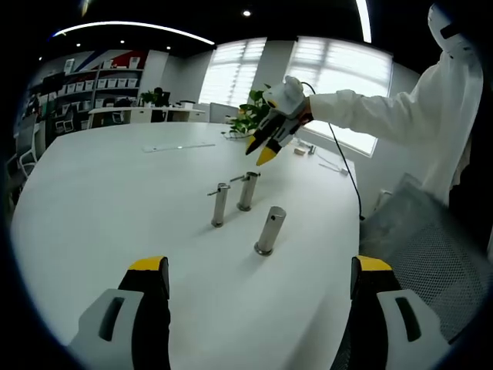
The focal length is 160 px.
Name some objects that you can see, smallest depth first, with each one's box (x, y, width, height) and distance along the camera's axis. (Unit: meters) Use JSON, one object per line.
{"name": "green potted plant", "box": [230, 90, 40, 48], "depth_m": 0.875}
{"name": "white desk", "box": [89, 106, 117, 22], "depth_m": 1.934}
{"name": "green potted plant", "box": [140, 91, 17, 15], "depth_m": 2.239}
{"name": "white window blind", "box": [200, 39, 67, 67], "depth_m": 2.949}

